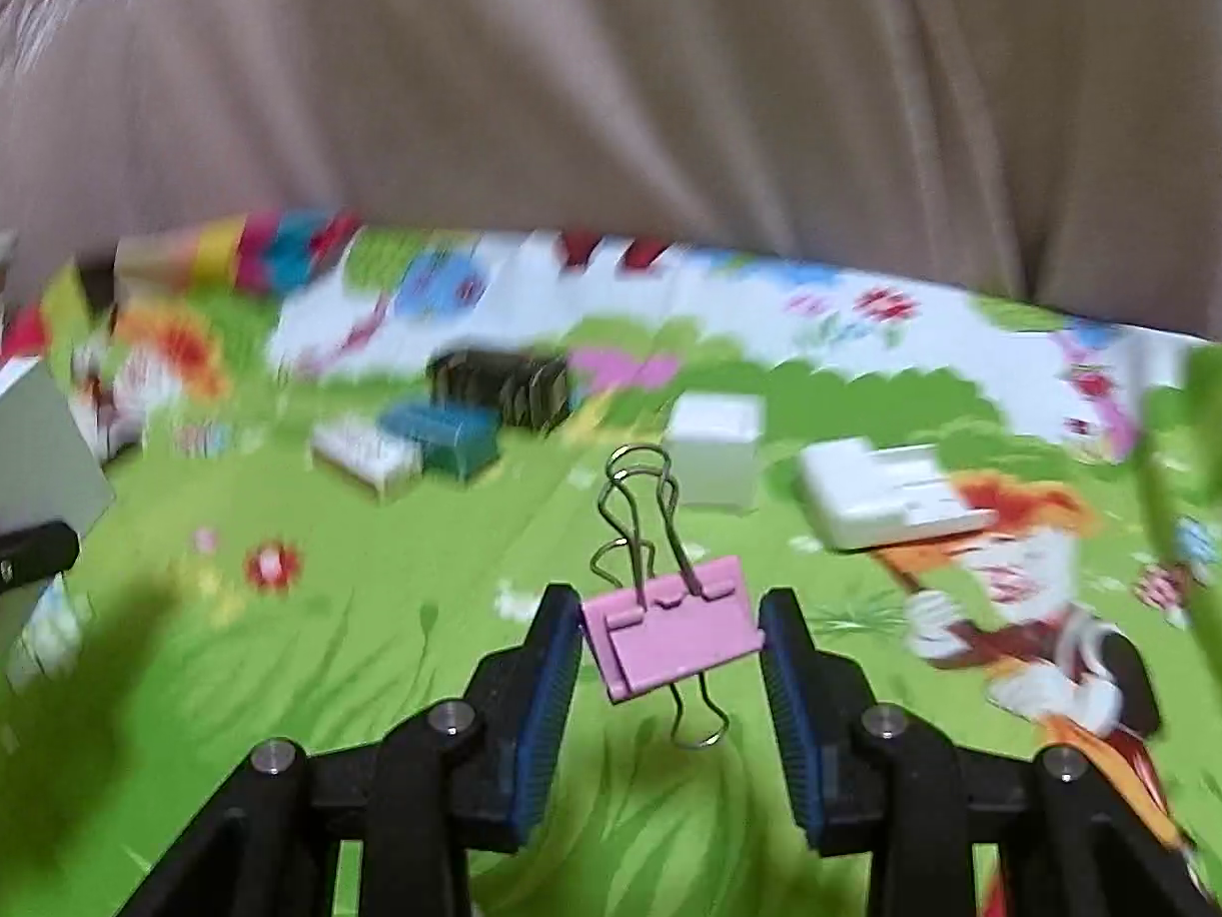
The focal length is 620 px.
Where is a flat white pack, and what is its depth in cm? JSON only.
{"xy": [893, 495], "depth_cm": 25.8}
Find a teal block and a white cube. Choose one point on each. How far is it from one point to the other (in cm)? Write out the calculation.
Teal block: at (442, 437), depth ≈ 30.0 cm
White cube: at (714, 447), depth ≈ 27.4 cm
Gap in the image plane ≈ 13.6 cm
Depth gap = 30.0 - 27.4 = 2.6 cm
Distance = sqrt(gap in the image plane^2 + depth gap^2) = sqrt(13.6^2 + 2.6^2) = 13.8 cm
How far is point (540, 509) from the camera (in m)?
0.29
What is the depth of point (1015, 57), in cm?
31.4
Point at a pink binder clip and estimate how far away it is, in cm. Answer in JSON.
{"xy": [670, 632], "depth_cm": 11.0}
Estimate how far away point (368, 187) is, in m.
0.54
